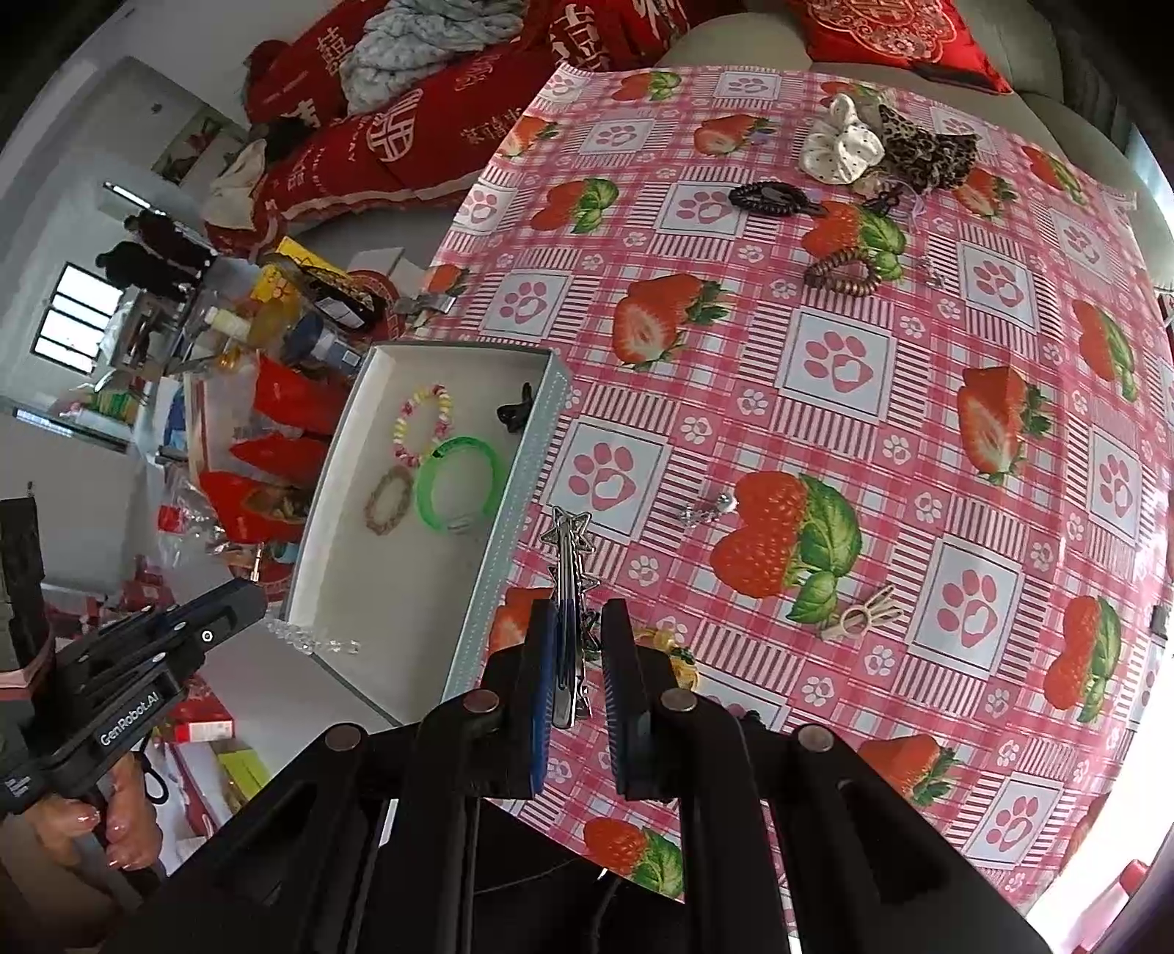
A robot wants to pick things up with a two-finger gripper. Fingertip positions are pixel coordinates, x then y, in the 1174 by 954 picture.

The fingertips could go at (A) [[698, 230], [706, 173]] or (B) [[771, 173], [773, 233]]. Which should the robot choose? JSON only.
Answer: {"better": "B", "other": "misses"}

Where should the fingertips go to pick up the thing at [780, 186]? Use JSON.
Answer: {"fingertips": [[764, 230], [776, 175]]}

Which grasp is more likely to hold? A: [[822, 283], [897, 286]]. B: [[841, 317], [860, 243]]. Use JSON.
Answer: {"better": "B", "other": "finger_hits_object"}

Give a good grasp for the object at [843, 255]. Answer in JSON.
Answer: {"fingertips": [[836, 238], [848, 324]]}

